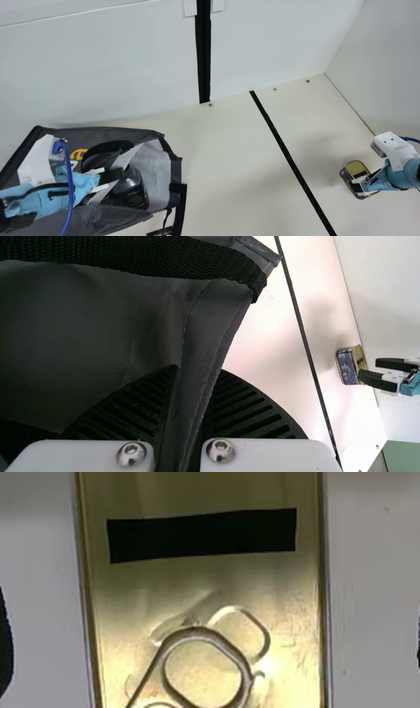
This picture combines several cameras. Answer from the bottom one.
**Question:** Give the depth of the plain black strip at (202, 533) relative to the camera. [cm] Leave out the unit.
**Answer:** 13.8

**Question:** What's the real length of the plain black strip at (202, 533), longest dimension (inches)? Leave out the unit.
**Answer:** 1.7

